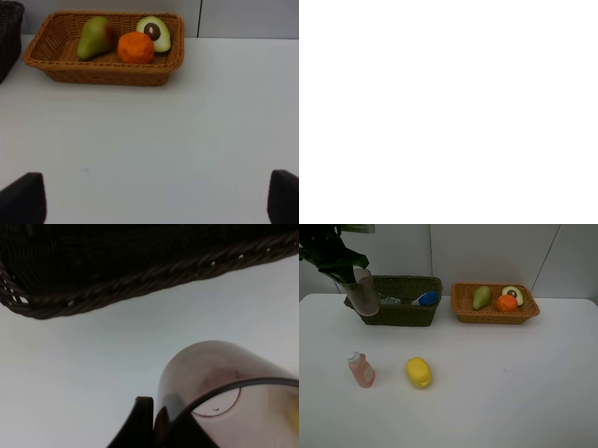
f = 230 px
The surface at (99, 388) closer than 10 cm to the lens? Yes or no? No
Please report the distance between the lens and the surface at (95, 352). Measure in centimetres. 28.1 cm
Find the depth of the surface at (155, 397). Measure in centimetres. 29.2 cm
Report the depth value at the surface at (160, 321). Measure in centimetres. 28.0 cm
Give the depth of the surface at (166, 291) relative to the camera. Measure in centimetres. 27.5 cm
